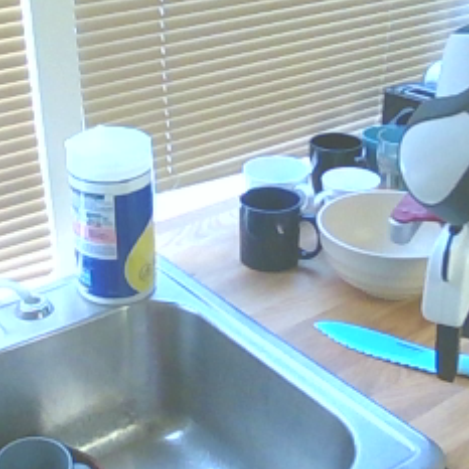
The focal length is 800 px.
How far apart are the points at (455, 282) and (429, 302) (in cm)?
3.2
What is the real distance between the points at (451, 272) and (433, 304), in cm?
3.6
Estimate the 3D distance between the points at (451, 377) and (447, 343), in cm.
4.5
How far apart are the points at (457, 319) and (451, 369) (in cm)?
10.3
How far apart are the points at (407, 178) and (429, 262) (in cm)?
11.8
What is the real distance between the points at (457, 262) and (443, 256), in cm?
1.8
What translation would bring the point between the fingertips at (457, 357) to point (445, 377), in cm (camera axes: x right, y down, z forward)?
-2.7, 1.2, -3.8
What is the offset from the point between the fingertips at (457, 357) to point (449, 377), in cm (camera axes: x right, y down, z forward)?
-2.4, 1.1, -4.1
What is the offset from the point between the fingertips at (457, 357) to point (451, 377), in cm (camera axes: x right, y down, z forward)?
-2.3, 1.1, -4.2
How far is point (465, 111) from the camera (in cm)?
57.2
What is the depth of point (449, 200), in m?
0.598
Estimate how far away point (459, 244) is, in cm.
70.5
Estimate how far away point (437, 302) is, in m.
0.713
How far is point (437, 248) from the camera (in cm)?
70.8
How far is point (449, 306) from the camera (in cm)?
70.8
